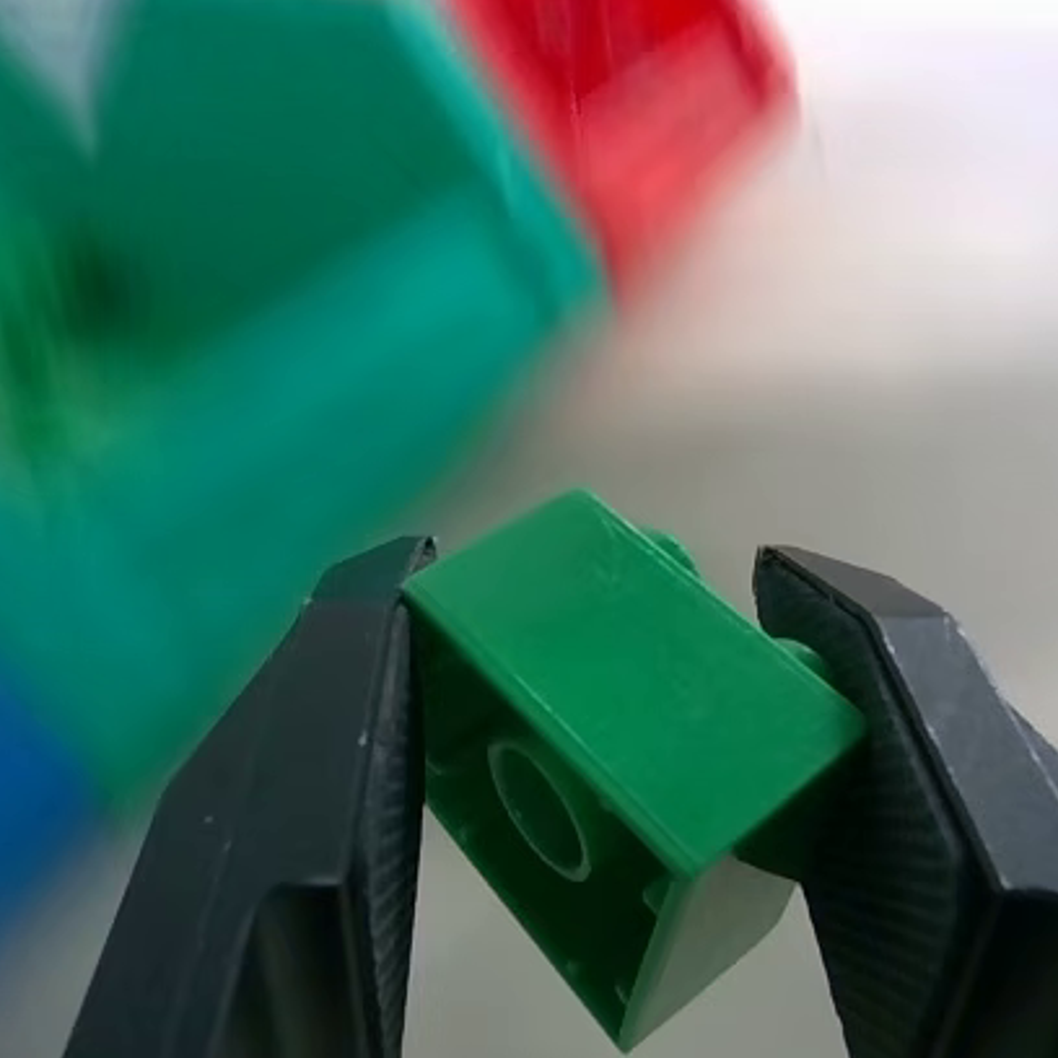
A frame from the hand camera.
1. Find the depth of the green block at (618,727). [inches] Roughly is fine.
3
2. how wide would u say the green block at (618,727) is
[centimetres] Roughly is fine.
4
